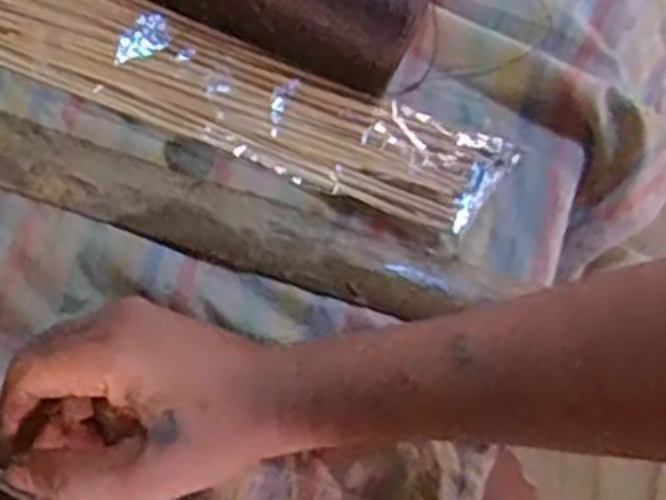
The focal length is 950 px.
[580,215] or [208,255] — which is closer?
[208,255]

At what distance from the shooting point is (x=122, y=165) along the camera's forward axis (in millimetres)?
472

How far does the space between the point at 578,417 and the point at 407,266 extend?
0.12 metres

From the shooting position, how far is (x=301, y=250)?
46.9 centimetres

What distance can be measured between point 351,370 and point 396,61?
0.564 ft

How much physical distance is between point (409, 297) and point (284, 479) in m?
0.11

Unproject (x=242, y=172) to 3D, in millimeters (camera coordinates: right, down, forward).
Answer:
(-46, -40, 482)

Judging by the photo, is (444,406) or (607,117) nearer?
(444,406)

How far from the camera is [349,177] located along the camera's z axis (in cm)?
48.1

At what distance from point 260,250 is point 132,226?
0.07 metres

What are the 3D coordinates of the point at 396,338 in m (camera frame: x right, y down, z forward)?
(0.026, 0.037, 0.404)

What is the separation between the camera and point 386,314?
18.42 inches

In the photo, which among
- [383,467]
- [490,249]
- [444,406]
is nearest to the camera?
[444,406]

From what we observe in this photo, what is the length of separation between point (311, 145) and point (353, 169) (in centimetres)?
2.4

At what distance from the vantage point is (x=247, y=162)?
482 millimetres

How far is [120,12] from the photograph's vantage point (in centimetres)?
49.0

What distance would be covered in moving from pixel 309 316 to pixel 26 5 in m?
0.23

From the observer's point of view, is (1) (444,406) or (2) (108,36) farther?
(2) (108,36)

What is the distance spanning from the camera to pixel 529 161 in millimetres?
502

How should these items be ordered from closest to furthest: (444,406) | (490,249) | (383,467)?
(444,406) → (383,467) → (490,249)

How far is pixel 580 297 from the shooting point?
15.09 inches

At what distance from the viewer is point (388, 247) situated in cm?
47.7

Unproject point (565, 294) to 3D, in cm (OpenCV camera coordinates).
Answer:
(9.1, 1.7, 38.6)
